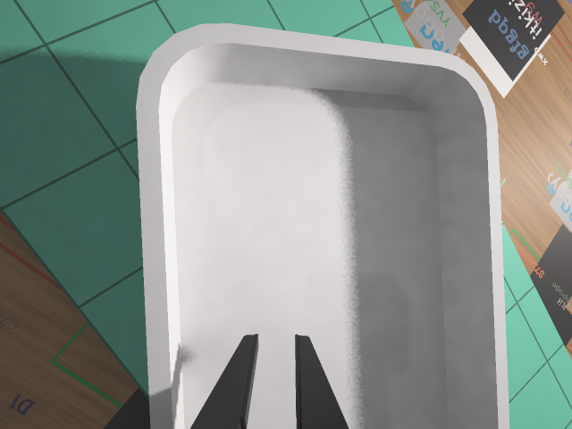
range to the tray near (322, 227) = 0.14 m
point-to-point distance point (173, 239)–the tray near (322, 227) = 0.07 m
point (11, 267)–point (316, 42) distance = 0.15 m
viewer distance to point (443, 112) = 0.15 m
